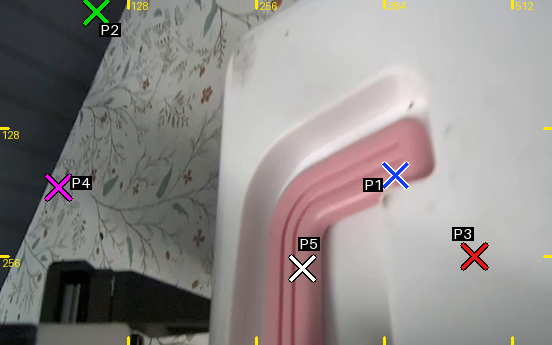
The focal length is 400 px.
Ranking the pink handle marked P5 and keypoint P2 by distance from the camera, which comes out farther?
keypoint P2
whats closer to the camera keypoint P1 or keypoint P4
keypoint P1
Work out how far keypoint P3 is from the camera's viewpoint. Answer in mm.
82
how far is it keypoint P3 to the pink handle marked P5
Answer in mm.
47
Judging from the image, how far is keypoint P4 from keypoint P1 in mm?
572
